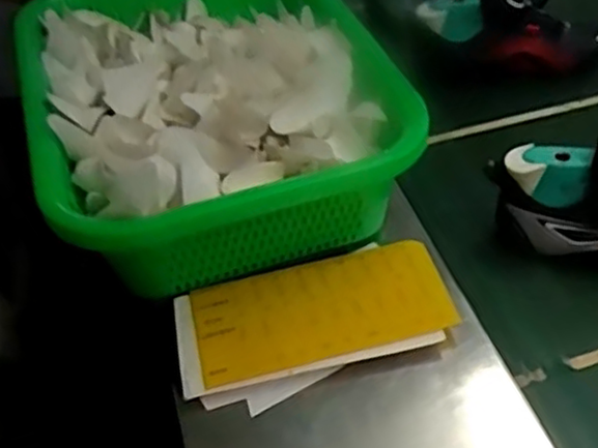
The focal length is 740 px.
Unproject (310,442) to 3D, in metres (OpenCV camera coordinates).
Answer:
(0.008, 0.152, 0.503)

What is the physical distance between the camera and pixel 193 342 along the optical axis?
543 mm

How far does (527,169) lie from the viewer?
60.8 cm

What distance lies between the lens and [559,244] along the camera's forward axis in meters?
0.62

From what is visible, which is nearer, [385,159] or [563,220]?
[385,159]

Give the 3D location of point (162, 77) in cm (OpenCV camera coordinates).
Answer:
(-11.4, -12.2, 64.5)

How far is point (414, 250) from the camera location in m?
0.59

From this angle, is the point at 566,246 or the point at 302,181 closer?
the point at 302,181

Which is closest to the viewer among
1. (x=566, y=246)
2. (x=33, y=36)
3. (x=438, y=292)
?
(x=438, y=292)

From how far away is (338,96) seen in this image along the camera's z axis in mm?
607

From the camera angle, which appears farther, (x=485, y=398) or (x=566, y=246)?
(x=566, y=246)

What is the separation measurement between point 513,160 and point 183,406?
332 mm

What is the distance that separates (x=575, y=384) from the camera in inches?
21.44

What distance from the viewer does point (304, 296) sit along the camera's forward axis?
568mm

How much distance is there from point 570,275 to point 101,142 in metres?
0.41

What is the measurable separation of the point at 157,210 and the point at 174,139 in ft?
0.33

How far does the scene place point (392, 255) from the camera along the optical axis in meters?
0.59

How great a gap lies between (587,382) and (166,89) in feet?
1.38

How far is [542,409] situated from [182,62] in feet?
1.35

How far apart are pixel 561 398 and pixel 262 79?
0.36 metres

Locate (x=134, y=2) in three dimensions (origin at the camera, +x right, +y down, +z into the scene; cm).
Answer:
(-16.5, -22.3, 78.6)

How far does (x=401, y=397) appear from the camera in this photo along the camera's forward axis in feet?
1.69

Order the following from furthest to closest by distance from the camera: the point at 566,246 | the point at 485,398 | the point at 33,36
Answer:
the point at 33,36
the point at 566,246
the point at 485,398
